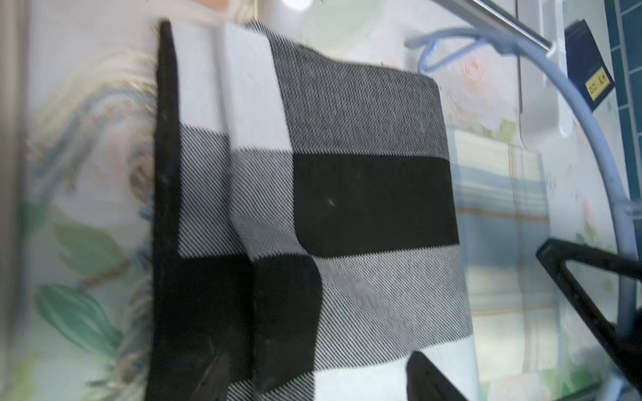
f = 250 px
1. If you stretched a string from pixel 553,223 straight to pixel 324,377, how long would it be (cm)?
I get 40.4 cm.
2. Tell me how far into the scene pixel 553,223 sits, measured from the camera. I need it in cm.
Pixel 553,223 sits about 37.5 cm away.
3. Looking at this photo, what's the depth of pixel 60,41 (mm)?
161 mm.
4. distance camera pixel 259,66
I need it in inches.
The depth is 7.3 in.
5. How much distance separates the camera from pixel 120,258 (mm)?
Looks like 158 mm.
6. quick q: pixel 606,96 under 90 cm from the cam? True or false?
true
